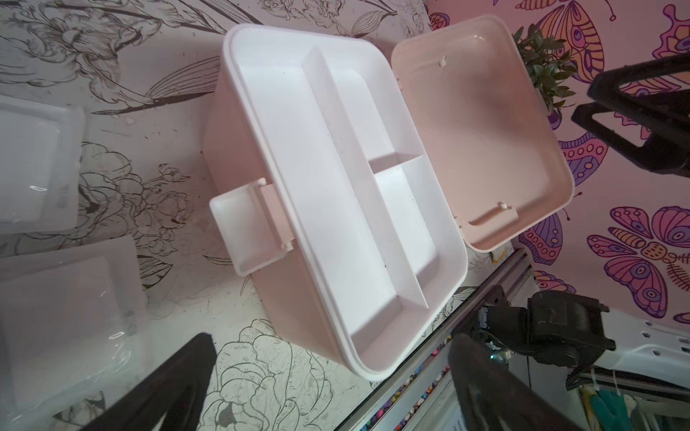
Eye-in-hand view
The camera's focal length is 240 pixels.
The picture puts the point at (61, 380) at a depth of 15.4 centimetres.
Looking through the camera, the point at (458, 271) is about 21.8 centimetres away.
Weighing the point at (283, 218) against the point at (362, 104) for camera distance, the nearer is the point at (283, 218).
